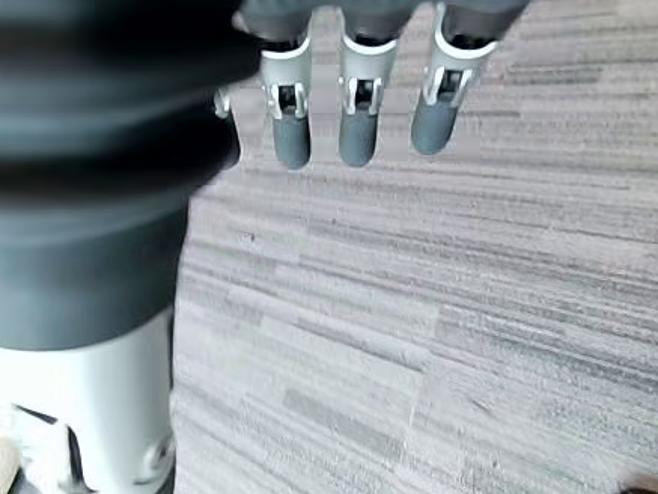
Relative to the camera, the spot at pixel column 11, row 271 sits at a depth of 49 millimetres.
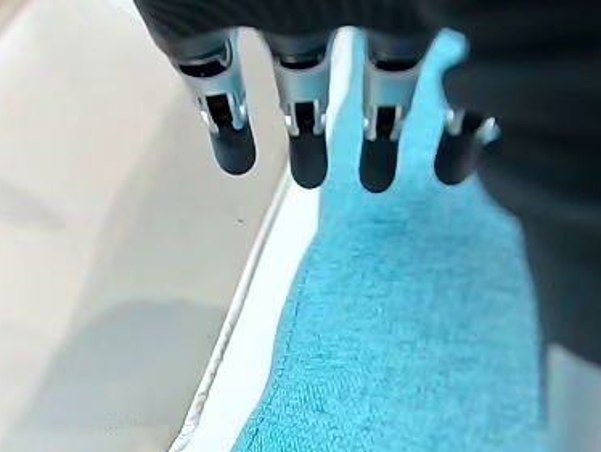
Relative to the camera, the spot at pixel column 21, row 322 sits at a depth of 276 millimetres.
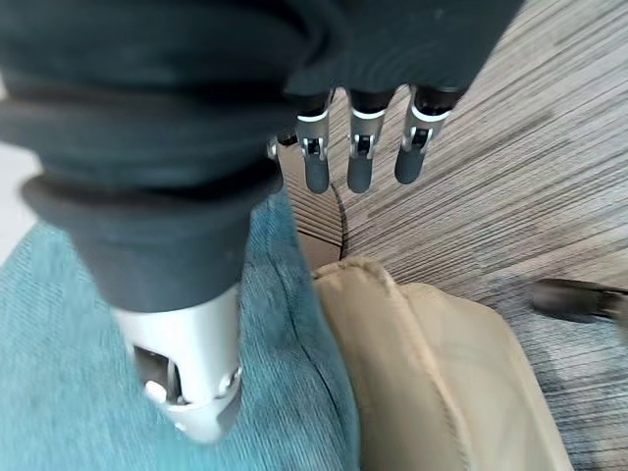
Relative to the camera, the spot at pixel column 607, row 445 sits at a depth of 455 millimetres.
